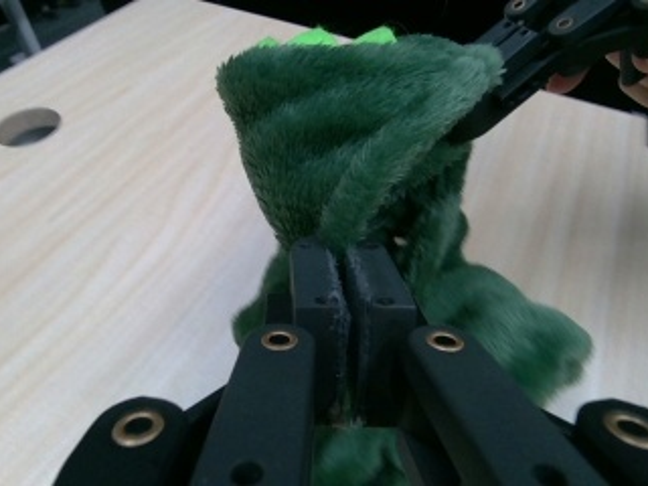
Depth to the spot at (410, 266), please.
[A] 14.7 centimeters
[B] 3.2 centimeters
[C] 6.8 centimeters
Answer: A
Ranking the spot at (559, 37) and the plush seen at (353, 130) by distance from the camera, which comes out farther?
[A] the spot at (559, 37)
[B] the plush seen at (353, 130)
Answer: A
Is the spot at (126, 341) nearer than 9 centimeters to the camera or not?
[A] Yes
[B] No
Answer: B
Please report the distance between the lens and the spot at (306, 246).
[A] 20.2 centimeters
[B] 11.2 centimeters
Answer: B
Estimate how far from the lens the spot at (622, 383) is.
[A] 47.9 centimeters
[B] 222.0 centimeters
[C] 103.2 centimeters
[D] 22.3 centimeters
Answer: D
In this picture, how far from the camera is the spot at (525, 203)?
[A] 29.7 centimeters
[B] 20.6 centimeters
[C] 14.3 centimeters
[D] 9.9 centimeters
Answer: A
